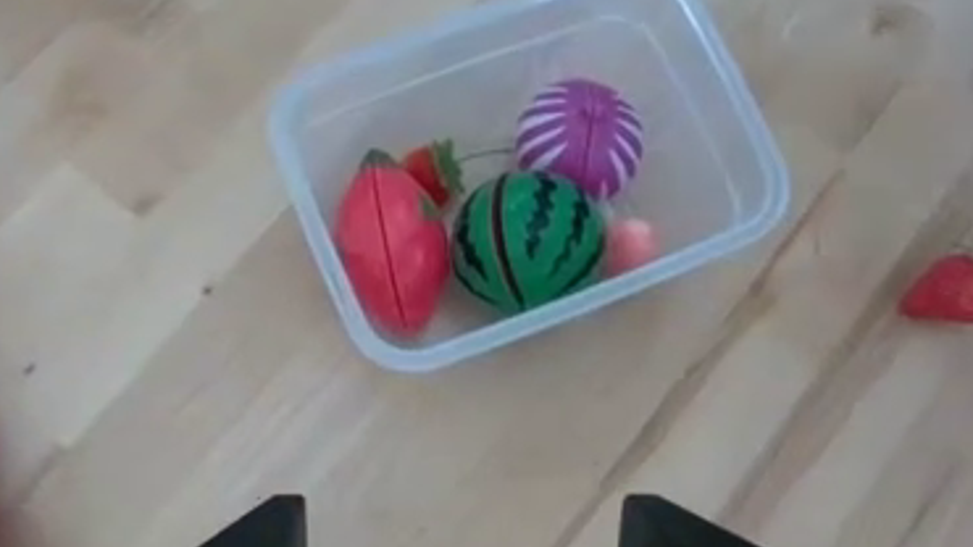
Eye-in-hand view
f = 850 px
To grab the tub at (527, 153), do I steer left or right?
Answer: Right
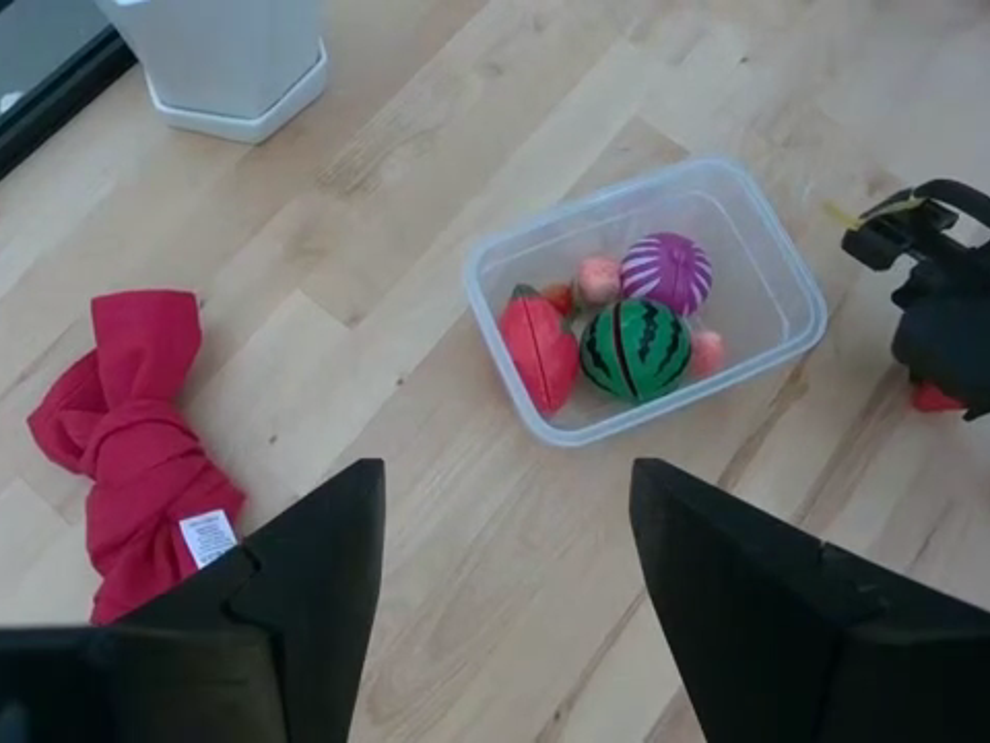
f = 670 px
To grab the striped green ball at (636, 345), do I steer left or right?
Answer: Right
